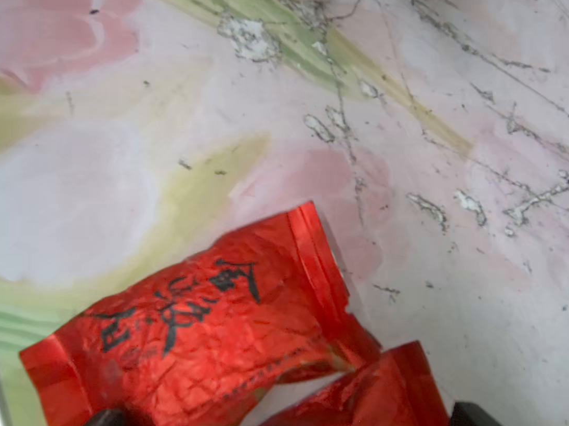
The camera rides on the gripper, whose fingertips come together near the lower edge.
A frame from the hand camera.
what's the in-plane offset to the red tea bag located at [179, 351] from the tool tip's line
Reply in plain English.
Roughly 1in left and 1in up.
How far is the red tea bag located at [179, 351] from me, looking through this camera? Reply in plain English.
It's 4in away.
